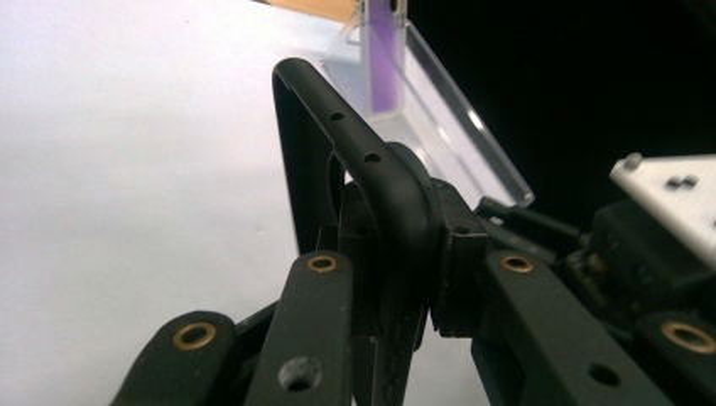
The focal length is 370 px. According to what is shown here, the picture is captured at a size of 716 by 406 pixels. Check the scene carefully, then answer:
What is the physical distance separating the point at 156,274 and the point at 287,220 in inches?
3.81

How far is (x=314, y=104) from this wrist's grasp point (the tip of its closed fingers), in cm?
4.2

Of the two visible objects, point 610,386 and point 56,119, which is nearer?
point 610,386

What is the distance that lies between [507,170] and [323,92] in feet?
1.048

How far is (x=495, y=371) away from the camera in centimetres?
7.3

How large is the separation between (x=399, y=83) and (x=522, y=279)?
1.258ft

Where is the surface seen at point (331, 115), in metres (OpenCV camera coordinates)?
(-0.008, -0.026, 0.108)

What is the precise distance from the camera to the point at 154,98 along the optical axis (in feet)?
0.834

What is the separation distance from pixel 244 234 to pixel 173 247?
4.5 cm

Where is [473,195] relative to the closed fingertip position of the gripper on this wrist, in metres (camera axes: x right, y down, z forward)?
(0.122, -0.011, 0.306)

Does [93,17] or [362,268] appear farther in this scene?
[93,17]

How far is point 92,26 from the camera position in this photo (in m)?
0.254

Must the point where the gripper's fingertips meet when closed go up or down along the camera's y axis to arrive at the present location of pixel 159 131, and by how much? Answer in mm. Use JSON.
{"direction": "up", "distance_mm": 50}

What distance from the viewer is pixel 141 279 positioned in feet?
0.630

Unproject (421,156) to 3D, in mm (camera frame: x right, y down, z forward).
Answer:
(75, -55, 435)

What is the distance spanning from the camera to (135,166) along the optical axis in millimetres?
221

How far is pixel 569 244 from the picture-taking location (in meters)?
0.203

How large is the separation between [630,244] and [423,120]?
0.327m

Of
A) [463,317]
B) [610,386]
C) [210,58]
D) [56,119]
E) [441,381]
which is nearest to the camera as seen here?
[610,386]

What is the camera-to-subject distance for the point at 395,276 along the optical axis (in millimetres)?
83

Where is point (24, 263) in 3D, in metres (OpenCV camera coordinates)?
(-0.153, 0.027, 0.167)

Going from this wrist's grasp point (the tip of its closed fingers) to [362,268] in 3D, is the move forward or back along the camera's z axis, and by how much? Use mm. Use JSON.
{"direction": "back", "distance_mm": 25}

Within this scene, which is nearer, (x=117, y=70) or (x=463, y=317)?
(x=463, y=317)

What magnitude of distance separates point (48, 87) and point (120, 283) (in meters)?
0.128

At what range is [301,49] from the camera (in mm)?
399

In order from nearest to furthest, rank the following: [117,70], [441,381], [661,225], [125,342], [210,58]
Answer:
[661,225] < [125,342] < [117,70] < [441,381] < [210,58]

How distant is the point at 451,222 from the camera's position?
8.3 centimetres
